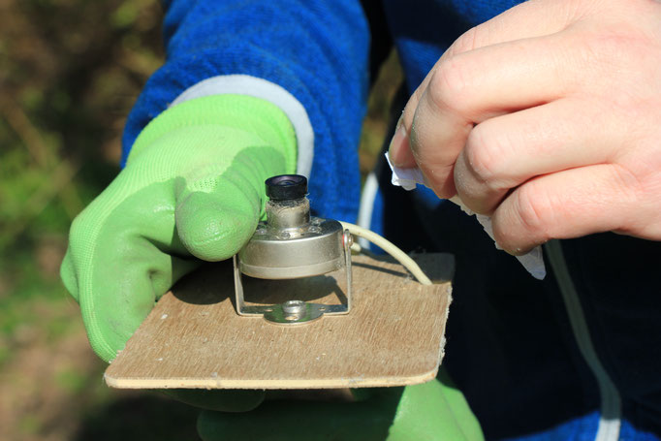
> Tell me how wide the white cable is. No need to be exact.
4 mm.
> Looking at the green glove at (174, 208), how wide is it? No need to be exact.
98 mm.
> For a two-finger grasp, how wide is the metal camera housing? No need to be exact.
37 mm.
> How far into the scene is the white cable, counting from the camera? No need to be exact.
394 mm.
